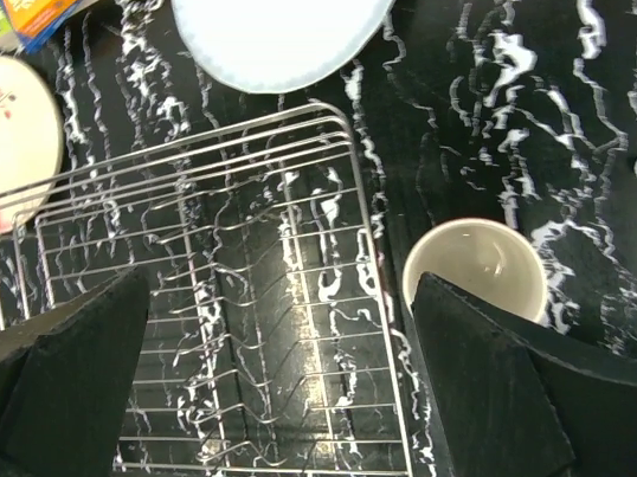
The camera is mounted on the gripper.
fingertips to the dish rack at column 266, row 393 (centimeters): 33
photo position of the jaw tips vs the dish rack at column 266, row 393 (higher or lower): higher
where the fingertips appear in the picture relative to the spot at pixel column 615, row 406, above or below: above
